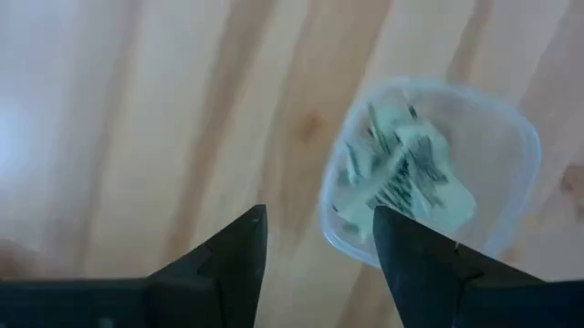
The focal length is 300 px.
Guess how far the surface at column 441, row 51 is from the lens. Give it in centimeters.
16.5 cm
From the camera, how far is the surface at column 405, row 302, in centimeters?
8.2 cm
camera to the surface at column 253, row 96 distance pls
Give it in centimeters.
17.7 cm
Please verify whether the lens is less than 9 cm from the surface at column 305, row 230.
No
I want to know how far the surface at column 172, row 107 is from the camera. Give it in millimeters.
182 mm
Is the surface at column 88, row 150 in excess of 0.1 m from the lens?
Yes
